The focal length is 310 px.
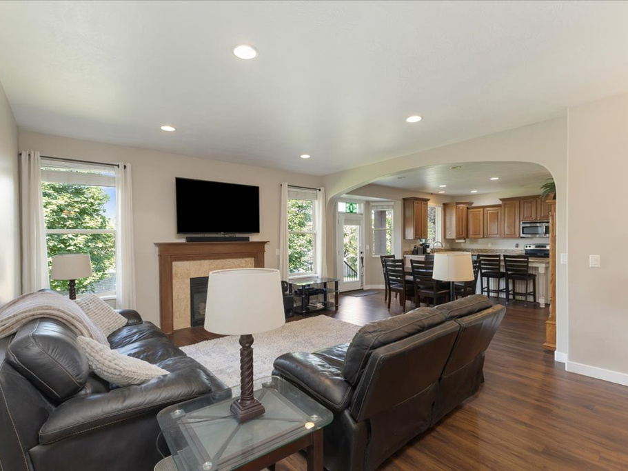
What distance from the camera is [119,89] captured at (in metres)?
2.67

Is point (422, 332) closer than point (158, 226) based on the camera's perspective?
Yes

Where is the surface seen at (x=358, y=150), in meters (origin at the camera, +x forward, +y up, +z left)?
(4.67, 1.27, -0.67)

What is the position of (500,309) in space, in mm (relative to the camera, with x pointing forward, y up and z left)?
(2459, -582, -1475)

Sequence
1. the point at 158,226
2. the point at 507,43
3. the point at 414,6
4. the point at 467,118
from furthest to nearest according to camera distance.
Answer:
the point at 158,226 > the point at 467,118 > the point at 507,43 > the point at 414,6

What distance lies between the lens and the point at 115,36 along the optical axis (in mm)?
1968

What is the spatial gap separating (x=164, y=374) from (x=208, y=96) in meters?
2.31

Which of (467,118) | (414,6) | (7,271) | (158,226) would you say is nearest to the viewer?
(414,6)

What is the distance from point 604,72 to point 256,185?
468 centimetres

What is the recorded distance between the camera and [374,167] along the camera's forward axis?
5.46 metres

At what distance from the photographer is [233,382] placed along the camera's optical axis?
2952mm

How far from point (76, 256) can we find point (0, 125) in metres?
1.47

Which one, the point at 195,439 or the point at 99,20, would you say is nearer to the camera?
the point at 195,439

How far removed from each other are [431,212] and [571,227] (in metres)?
6.62

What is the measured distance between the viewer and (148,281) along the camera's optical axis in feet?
14.9

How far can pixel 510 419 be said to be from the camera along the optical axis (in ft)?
7.68

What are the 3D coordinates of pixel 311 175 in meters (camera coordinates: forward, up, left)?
(6.49, 1.25, 0.06)

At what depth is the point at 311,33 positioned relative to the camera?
1.95 meters

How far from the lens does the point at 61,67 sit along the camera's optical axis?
7.62 feet

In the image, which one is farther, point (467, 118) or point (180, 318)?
point (180, 318)

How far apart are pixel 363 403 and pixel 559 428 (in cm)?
169

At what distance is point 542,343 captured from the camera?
394cm

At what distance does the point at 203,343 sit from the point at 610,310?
14.5 ft
